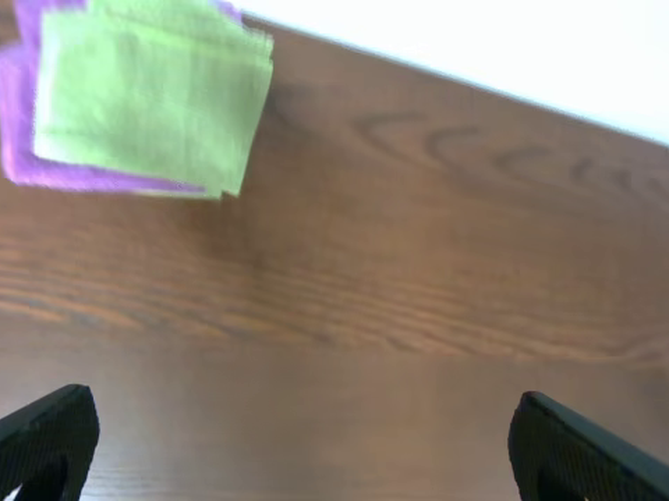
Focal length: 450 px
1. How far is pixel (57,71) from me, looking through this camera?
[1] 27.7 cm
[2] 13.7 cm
1
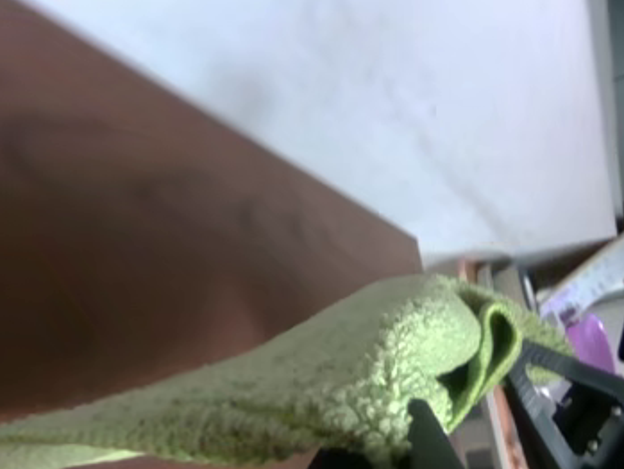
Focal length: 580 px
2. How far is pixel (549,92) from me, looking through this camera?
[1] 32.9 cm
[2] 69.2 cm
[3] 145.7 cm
2
